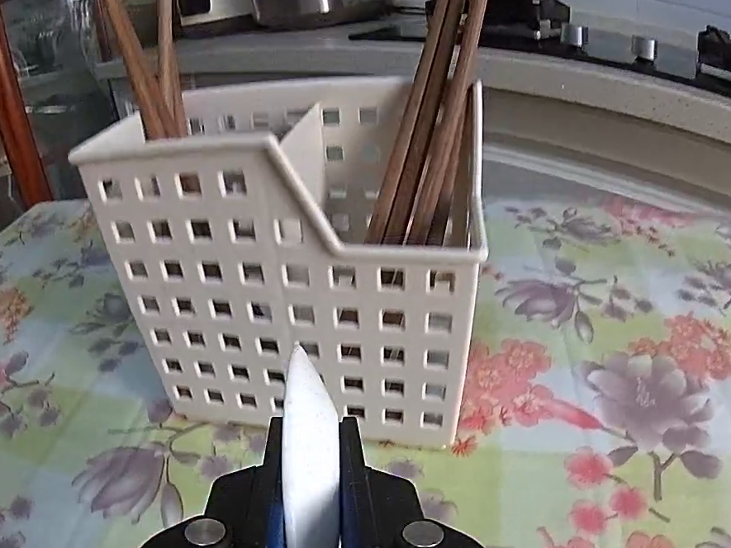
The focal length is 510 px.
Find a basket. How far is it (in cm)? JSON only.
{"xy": [225, 294], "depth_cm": 19.6}
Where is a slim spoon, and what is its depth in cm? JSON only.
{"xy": [309, 466], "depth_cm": 9.7}
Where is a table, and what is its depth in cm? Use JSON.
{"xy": [680, 425], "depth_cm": 21.1}
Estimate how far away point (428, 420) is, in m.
0.216
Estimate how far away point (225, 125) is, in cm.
23.2
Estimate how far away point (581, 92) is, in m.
0.480
